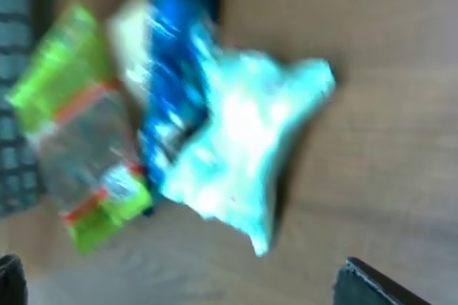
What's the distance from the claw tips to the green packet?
0.298 m.
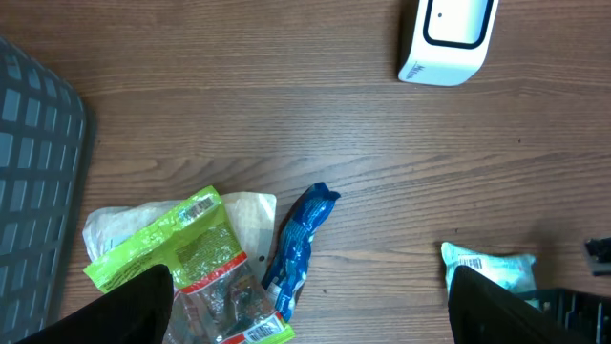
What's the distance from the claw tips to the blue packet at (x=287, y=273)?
0.267 m.
